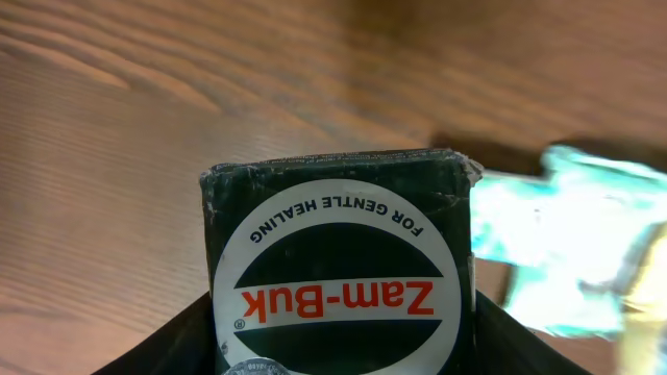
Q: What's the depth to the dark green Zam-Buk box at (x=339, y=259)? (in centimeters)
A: about 7.6 centimeters
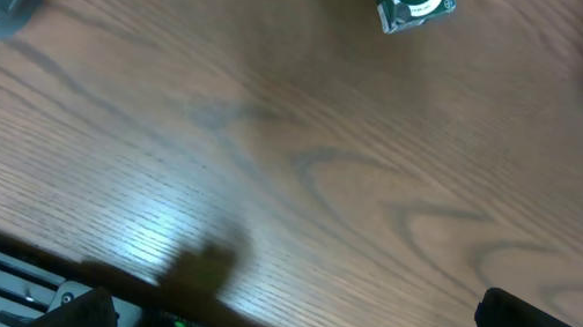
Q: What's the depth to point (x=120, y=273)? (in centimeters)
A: about 32.9 centimeters
